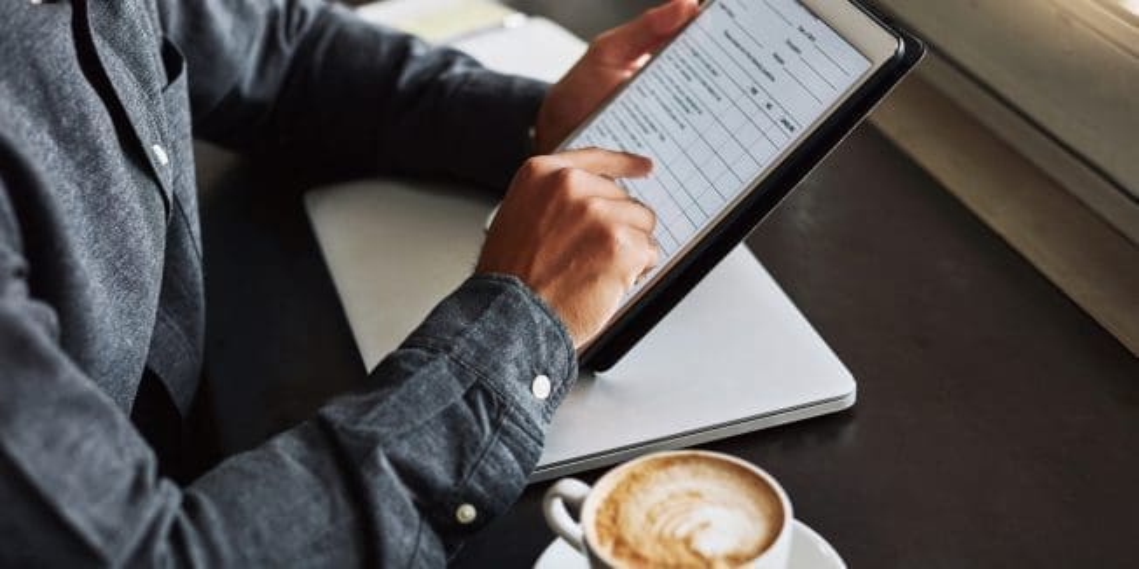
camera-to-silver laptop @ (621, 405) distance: 48 inches
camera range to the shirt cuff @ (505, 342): 44 inches
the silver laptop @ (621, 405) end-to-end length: 13 inches
